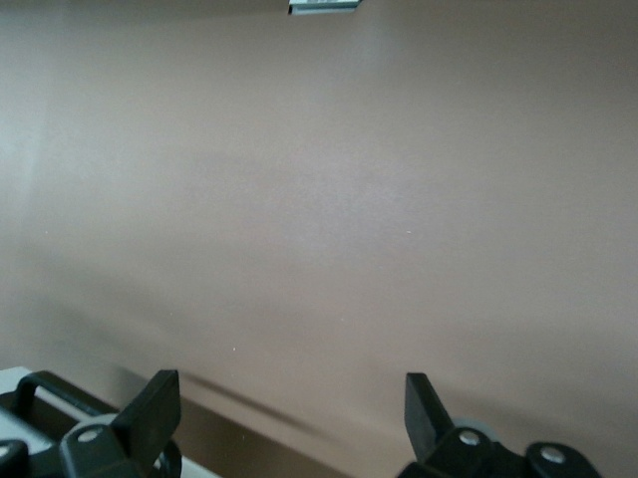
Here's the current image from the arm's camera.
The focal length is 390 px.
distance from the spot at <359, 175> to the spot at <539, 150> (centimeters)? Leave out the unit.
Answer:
15.3
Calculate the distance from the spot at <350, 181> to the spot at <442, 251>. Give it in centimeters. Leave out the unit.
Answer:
10.8
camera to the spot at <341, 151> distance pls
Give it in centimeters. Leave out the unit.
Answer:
37.8
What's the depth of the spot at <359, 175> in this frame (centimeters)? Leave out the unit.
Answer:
37.0
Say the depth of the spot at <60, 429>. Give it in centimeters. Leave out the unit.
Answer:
29.4
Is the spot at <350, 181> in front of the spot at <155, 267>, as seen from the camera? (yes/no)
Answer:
Yes.
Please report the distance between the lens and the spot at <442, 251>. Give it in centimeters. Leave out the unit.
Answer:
33.6
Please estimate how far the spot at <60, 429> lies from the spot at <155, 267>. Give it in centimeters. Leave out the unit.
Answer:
20.6
